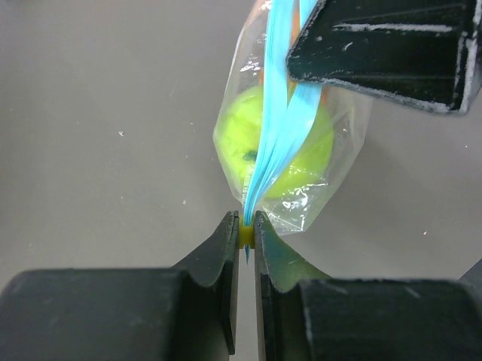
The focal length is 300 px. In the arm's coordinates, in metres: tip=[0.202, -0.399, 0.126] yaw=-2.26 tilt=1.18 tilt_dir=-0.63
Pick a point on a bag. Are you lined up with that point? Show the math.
Bag: pixel (298, 195)
Going straight down, the gripper lands at: (246, 218)
Gap right in the picture ≈ 0.026 m
Gap up in the picture ≈ 0.023 m
Picture right, in the arm's axes = (cos(yaw), sin(yaw)) = (cos(-2.26), sin(-2.26)) = (-0.636, -0.772)
Picture up, in the arm's axes = (-sin(yaw), cos(yaw)) = (0.772, -0.636)
Move = gap right × picture right + gap up × picture up = 0.026 × (-0.636, -0.772) + 0.023 × (0.772, -0.636) = (0.001, -0.035) m
New position = tip + move = (0.202, -0.399) + (0.001, -0.035) = (0.203, -0.434) m
Length of the move = √(0.001² + (-0.035)²) = 0.035 m
Lined up (within 0.02 m)? 0.035 ≥ 0.02, so no
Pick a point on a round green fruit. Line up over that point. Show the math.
Round green fruit: pixel (239, 129)
Going straight down, the gripper lands at: (246, 218)
Gap right in the picture ≈ -0.004 m
Gap up in the picture ≈ 0.052 m
Picture right, in the arm's axes = (cos(yaw), sin(yaw)) = (cos(-2.26), sin(-2.26)) = (-0.636, -0.772)
Picture up, in the arm's axes = (-sin(yaw), cos(yaw)) = (0.772, -0.636)
Move = gap right × picture right + gap up × picture up = -0.004 × (-0.636, -0.772) + 0.052 × (0.772, -0.636) = (0.043, -0.030) m
New position = tip + move = (0.202, -0.399) + (0.043, -0.030) = (0.245, -0.429) m
Length of the move = √(0.043² + (-0.030)²) = 0.052 m
Lined up before moving (within 0.02 m)? 0.052 ≥ 0.02, so no
